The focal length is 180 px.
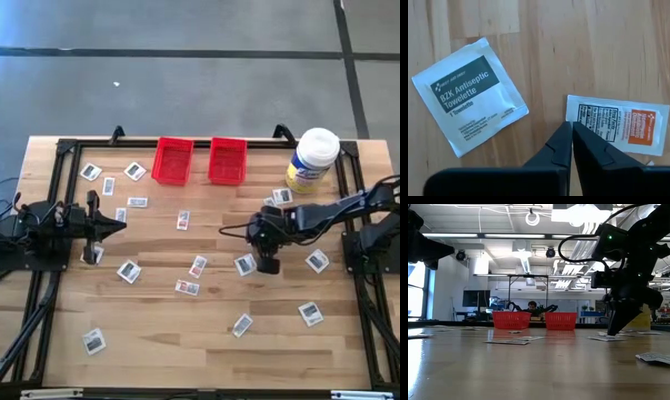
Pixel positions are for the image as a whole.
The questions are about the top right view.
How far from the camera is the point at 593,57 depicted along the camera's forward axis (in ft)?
0.360

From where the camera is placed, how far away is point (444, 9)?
109mm

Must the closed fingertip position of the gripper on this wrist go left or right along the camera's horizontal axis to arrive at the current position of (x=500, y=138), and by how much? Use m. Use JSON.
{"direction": "left", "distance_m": 0.044}

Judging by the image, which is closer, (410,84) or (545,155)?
(545,155)

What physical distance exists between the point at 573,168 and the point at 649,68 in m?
0.082

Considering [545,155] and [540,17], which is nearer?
[545,155]

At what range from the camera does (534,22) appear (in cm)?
10.9

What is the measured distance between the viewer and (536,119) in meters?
0.111

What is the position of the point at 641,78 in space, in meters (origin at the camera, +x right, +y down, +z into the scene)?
(0.067, -0.013, 0.110)

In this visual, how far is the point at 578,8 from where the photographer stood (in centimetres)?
10.9

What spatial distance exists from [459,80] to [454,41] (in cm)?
2.3

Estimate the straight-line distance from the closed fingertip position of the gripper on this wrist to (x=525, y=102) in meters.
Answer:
0.033

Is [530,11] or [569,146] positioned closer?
[569,146]

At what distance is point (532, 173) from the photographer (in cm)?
3.5

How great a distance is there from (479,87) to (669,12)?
0.434 feet

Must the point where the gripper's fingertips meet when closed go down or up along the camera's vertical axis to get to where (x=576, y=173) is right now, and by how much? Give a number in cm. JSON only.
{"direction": "down", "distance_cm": 2.9}

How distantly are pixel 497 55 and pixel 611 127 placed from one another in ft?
0.277

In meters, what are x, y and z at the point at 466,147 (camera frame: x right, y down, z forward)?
(-0.043, 0.030, 0.111)

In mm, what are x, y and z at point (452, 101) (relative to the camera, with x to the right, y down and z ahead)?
(-51, 2, 110)

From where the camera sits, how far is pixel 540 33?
0.359ft

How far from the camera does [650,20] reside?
0.109 meters

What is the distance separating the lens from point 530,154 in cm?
11.1

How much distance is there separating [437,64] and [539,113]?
0.219 feet

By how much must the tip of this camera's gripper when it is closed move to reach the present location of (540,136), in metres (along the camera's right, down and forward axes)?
(-0.020, 0.006, 0.003)

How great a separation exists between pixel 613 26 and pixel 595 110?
0.182 feet
